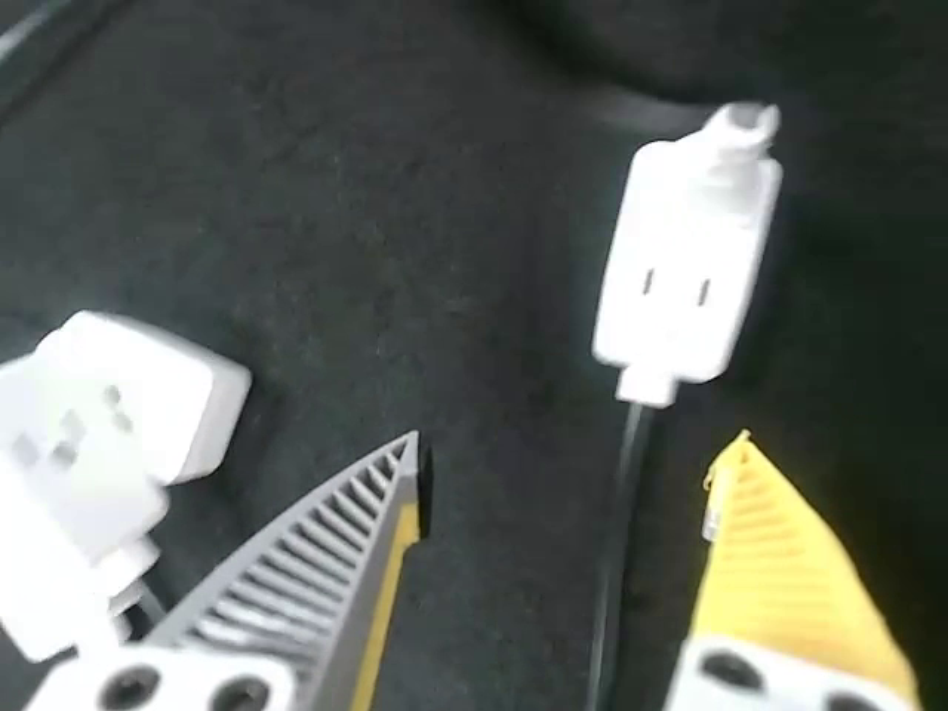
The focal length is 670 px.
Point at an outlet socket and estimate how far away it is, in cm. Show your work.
Location: (685, 267)
Opposite edges: (615, 233), (759, 268)
Span in pixels = √((759 − 615)² + (268 − 233)²) = 148 px
Real span ≈ 3.1 cm
Depth = focal length × real span ÷ span in pixels = 670 × 3.1 ÷ 148 = 14.0 cm
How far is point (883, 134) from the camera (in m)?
0.15
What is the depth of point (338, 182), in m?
0.17
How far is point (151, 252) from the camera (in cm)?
18.3
